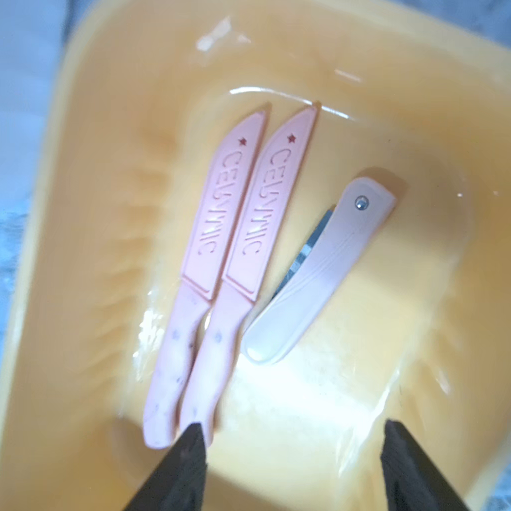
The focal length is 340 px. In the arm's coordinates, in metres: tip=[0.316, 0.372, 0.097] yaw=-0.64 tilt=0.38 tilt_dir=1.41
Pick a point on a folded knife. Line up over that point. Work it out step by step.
Folded knife: pixel (322, 268)
Spot straight below the gripper: (325, 339)
Error right in the image ~ -0.001 m
Error up in the image ~ 0.035 m
Image right, in the arm's axes = (cos(yaw), sin(yaw)) = (cos(-0.64), sin(-0.64)) = (0.802, -0.597)
Image up, in the arm's axes = (-sin(yaw), cos(yaw)) = (0.597, 0.802)
Move = error right * image right + error up * image up = -0.001 * (0.802, -0.597) + 0.035 * (0.597, 0.802) = (0.020, 0.029) m
New position = tip + move = (0.316, 0.372) + (0.020, 0.029) = (0.336, 0.401) m
Distance to move = sqrt(0.020**2 + 0.029**2) = 0.035 m
Lined up already (within 0.02 m)? 0.035 >= 0.02, so no
